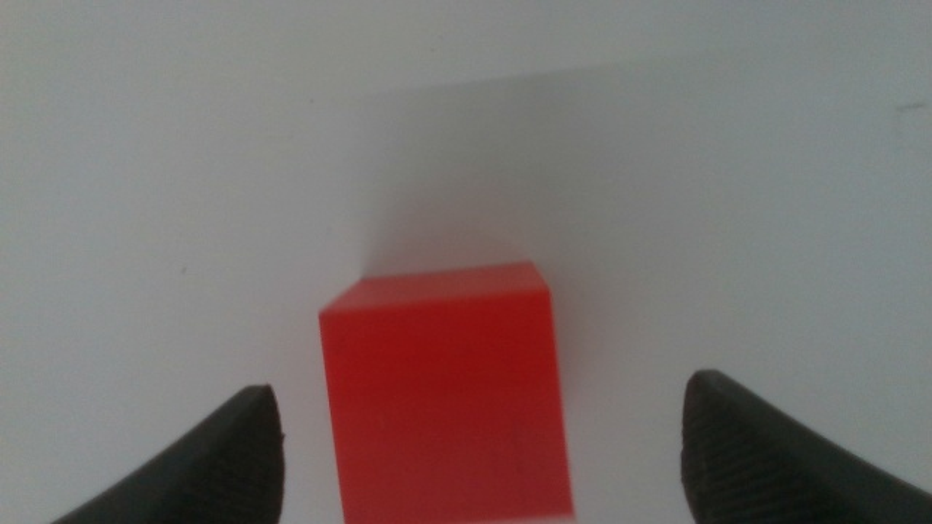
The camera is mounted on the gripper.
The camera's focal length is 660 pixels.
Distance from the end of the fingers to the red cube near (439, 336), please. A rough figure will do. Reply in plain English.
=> From the end effector fingertips to the red cube near (439, 336) it is 0.03m.
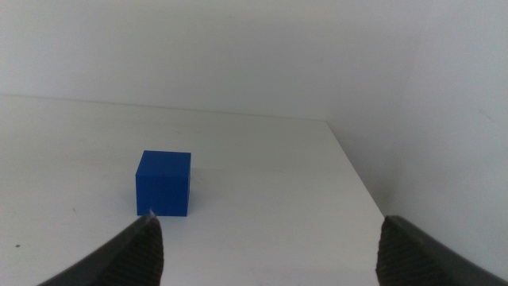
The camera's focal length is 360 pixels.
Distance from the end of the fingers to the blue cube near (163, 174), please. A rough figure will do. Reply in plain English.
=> From the end effector fingertips to the blue cube near (163, 174) it is 0.26m.
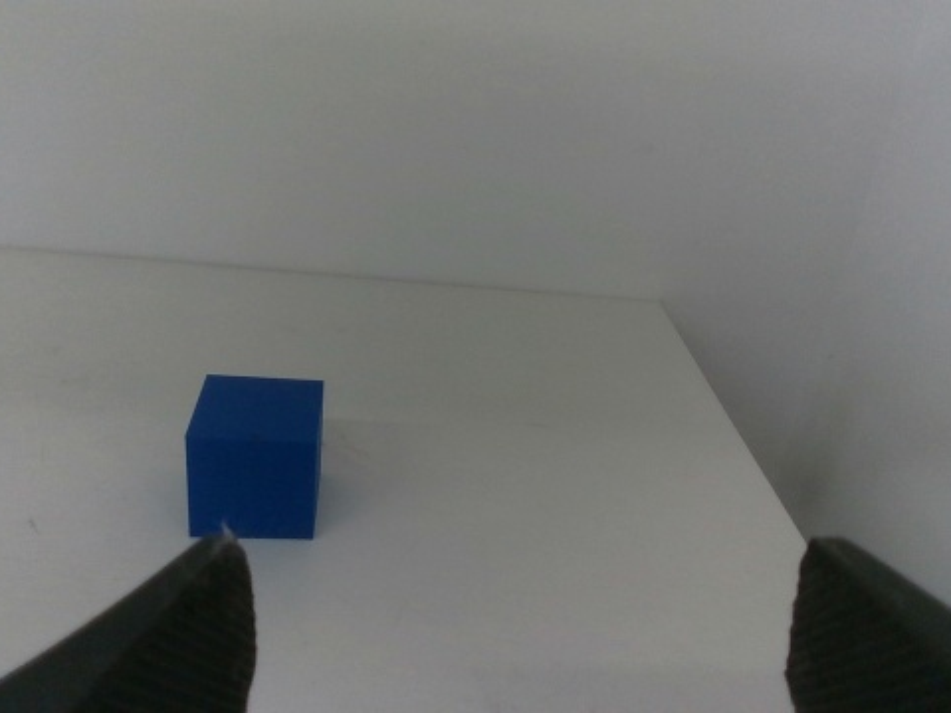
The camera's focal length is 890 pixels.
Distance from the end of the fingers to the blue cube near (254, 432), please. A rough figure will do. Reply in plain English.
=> From the end effector fingertips to the blue cube near (254, 432) it is 0.26m.
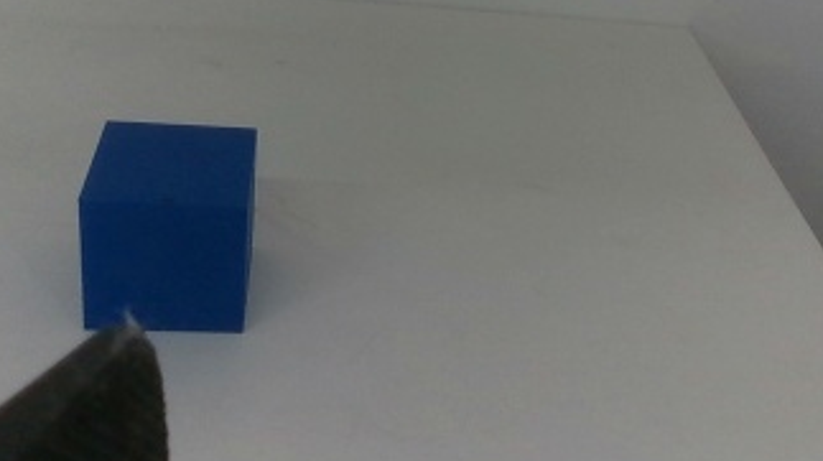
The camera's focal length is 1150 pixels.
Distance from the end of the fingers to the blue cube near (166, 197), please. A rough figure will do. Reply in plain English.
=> From the end effector fingertips to the blue cube near (166, 197) it is 0.26m.
